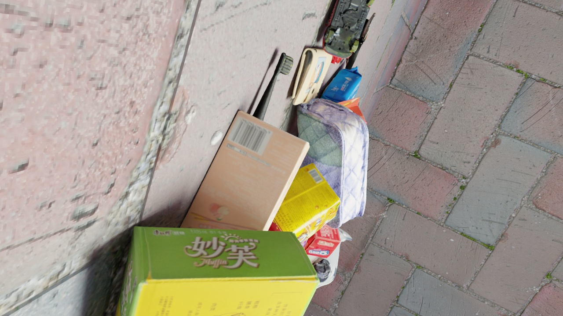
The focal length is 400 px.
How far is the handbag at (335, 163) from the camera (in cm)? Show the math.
Endpoints: (321, 98), (338, 228)
Real size ≈ 21.7 cm
Apparent size = √((338 − 321)² + (228 − 98)²) = 131 px
Distance = focal length × real size / apparent size = 400 × 21.7 / 131 = 66.3 cm
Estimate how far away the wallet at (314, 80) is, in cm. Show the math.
Endpoints: (319, 48), (303, 103)
Real size ≈ 8.7 cm
Apparent size = √((319 − 303)² + (103 − 48)²) = 57 px
Distance = focal length × real size / apparent size = 400 × 8.7 / 57 = 61.1 cm
